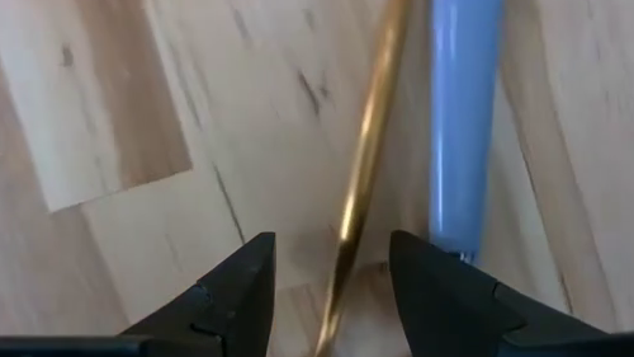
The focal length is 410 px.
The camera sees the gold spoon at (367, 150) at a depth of 113mm.
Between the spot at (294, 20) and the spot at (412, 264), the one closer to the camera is the spot at (412, 264).
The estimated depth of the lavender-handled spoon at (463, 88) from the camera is 105mm.
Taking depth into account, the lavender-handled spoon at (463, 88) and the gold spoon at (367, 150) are 29mm apart.
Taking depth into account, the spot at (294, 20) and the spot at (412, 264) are 71mm apart.
